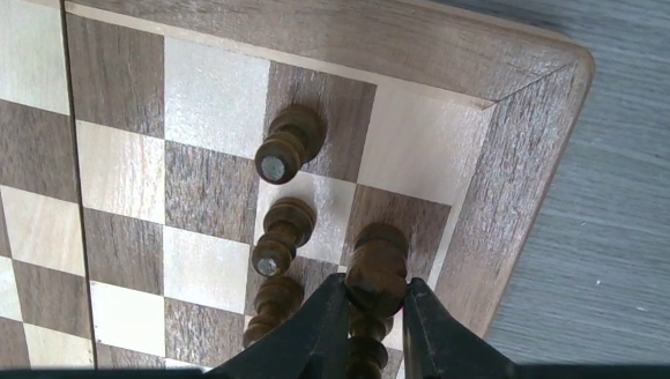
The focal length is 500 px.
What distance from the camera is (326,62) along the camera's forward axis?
0.139 m

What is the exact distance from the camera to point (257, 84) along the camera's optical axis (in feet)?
0.476

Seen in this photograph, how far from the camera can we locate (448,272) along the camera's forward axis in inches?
6.29

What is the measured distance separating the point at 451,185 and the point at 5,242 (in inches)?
6.22

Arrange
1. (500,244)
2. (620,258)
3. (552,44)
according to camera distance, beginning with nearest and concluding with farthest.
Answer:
(552,44)
(500,244)
(620,258)

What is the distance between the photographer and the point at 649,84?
0.147 meters

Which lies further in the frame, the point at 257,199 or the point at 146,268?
the point at 146,268

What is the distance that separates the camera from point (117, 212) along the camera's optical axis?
0.567 feet

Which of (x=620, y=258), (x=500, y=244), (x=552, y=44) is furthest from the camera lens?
(x=620, y=258)

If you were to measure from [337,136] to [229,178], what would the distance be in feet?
0.123

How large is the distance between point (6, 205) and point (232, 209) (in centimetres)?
8.0

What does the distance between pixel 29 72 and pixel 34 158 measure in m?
0.029

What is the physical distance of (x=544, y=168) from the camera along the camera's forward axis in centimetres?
14.0

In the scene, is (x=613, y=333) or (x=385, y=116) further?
(x=613, y=333)

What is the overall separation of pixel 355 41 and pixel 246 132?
42mm

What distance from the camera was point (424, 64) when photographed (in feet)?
0.439

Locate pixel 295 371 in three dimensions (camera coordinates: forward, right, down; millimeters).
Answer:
(74, -6, 27)

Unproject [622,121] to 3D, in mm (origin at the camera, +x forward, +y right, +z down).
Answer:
(153, 92, -22)

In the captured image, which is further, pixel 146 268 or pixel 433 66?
pixel 146 268

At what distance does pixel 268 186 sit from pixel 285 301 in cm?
3.9

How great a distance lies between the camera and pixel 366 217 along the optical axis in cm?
15.7

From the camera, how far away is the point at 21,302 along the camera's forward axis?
0.655 ft

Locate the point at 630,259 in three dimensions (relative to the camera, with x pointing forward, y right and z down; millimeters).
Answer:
(172, 108, 25)
